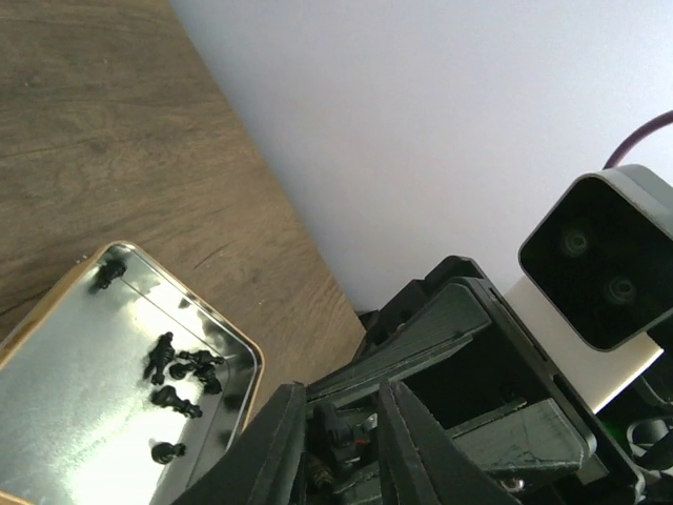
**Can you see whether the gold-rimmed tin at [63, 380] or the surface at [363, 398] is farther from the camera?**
the gold-rimmed tin at [63, 380]

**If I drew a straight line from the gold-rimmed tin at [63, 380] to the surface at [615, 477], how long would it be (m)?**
0.35 m

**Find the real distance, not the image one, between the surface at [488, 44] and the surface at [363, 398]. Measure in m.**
0.55 m

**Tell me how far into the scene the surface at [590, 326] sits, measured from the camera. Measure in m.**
0.13 m

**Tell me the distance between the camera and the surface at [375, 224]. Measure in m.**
0.68 m

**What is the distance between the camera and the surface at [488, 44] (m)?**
0.53 m

